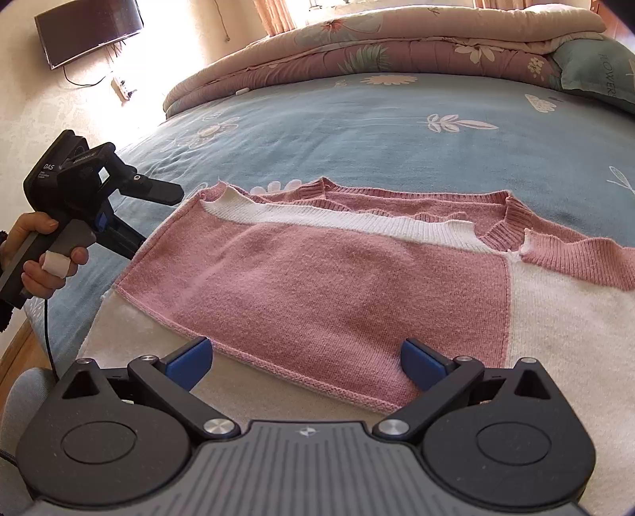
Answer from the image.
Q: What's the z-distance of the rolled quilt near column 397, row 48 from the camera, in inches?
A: 25.9 inches
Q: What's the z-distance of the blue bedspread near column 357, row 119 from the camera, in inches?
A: 17.6 inches
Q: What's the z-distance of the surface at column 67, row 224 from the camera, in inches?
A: 7.8 inches
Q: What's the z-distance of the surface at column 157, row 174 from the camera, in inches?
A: 20.6 inches
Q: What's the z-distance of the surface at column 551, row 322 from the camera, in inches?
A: 4.9 inches
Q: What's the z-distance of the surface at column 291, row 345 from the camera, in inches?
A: 6.3 inches
